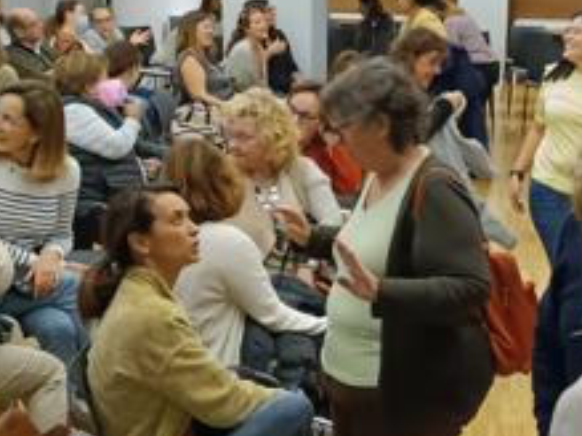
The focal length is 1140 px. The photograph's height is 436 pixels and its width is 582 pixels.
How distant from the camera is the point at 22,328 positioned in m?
4.02

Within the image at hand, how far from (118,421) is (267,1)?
6386mm

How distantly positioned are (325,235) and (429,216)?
37.5 inches

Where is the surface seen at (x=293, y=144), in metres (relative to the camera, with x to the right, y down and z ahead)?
(0.01, -0.26, 4.12)

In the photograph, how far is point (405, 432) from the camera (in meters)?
2.56

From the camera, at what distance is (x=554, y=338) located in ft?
7.24

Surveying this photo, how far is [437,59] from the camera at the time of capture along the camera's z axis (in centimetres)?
508

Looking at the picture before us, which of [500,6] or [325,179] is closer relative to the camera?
[325,179]

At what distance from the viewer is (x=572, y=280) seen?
2.16 metres

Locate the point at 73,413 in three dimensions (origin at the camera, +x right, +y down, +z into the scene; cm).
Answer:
(-58, 53, 324)

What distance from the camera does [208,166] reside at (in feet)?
10.9

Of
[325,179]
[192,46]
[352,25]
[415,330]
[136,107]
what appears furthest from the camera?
[352,25]

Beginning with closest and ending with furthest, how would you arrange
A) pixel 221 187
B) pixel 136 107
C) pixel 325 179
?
pixel 221 187, pixel 325 179, pixel 136 107

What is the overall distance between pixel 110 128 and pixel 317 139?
932 mm

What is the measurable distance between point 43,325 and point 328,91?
5.77ft

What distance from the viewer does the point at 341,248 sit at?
254 cm

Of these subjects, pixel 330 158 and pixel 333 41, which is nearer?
pixel 330 158

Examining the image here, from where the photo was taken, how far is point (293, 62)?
9268 mm

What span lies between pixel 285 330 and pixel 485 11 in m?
11.8

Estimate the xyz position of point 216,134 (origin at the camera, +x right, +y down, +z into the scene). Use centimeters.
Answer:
(-37, -43, 592)

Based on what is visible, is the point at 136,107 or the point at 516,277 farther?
the point at 136,107

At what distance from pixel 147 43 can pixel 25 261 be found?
24.8 ft

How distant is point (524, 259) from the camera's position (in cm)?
678
